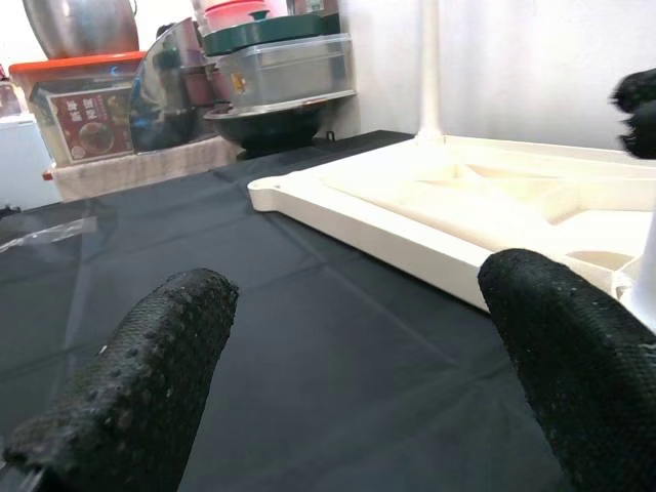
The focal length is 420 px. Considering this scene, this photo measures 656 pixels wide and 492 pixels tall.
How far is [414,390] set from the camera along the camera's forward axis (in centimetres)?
24.9

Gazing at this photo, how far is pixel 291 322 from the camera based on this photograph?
0.34 meters

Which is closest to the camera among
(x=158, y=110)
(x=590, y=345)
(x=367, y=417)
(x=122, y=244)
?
(x=590, y=345)

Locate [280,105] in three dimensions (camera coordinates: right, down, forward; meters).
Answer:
(-0.130, -0.326, 1.022)

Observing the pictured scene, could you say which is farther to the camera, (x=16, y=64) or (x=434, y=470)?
(x=16, y=64)

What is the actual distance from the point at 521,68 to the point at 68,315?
0.72 meters

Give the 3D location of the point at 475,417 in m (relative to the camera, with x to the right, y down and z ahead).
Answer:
(0.076, 0.096, 0.224)

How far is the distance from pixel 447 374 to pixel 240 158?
98.5 cm

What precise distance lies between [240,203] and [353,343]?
1.318 ft

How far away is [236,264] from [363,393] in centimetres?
24.0

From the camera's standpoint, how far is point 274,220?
0.56m

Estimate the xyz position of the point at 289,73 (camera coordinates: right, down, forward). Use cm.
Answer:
(-10.8, -40.3, 102.1)

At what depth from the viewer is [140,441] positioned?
6.1 cm

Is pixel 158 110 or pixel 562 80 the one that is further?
pixel 158 110

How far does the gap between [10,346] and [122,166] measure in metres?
1.00

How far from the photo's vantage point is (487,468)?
196 millimetres

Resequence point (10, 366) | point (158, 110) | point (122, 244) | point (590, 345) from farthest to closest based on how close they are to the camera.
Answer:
point (158, 110) → point (122, 244) → point (10, 366) → point (590, 345)

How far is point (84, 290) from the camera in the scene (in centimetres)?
44.0

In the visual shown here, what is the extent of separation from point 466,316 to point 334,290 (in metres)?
0.12

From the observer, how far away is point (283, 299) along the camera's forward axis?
0.37 meters

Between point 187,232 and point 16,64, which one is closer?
point 187,232

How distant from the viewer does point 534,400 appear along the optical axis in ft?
0.27

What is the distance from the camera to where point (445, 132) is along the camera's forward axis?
86.0 centimetres
